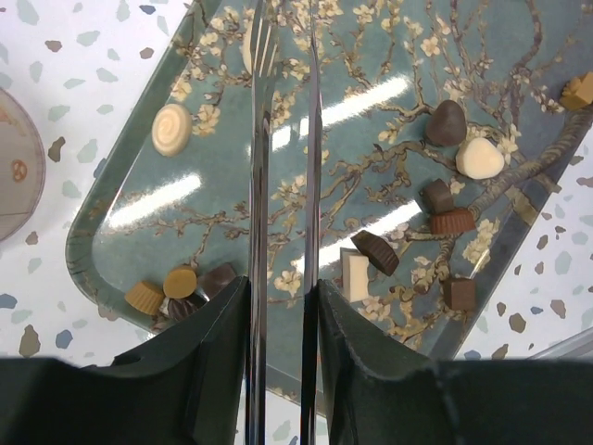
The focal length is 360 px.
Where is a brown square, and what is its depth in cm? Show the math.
Position in the image: (458, 289)
Opposite edges: (459, 278), (459, 310)
Size in pixels = 310 - 278 = 32 px
Actual size ~ 2.5 cm
Depth = focal length * actual size / size in pixels = 360 * 2.5 / 32 = 28.1 cm
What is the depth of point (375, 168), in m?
0.284
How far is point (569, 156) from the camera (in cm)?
28.6
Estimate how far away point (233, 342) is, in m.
0.106
